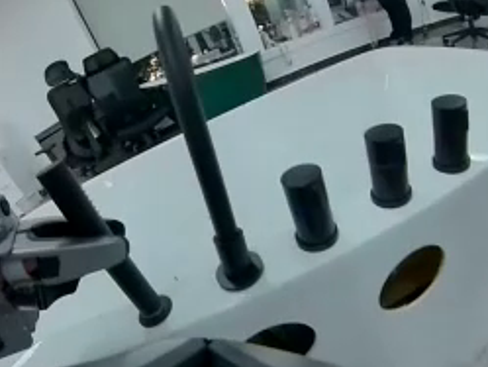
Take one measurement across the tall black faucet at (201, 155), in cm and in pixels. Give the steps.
Actual span ≈ 28.6 cm
Endpoints: (155, 15), (245, 287)
Span in the image = sqrt((245 - 155)^2 + (287 - 15)^2) = 287 px
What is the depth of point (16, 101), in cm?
313.2
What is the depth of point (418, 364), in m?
0.358
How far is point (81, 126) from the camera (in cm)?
228.5
